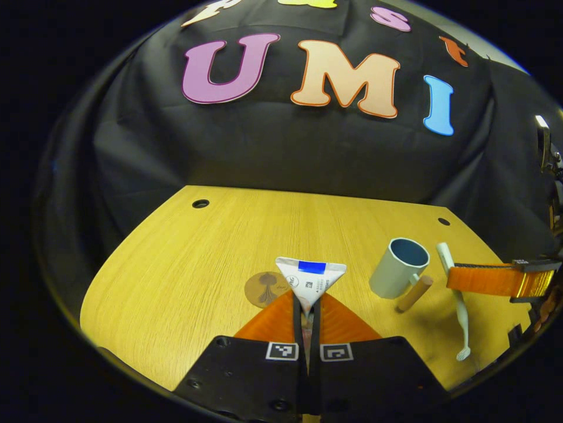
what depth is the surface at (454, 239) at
39.2 centimeters.
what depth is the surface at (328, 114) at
47.0 centimeters.
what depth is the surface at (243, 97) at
44.5 centimeters.
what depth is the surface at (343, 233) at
43.1 centimeters.
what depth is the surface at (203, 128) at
50.4 centimeters.
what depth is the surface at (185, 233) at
40.0 centimeters.
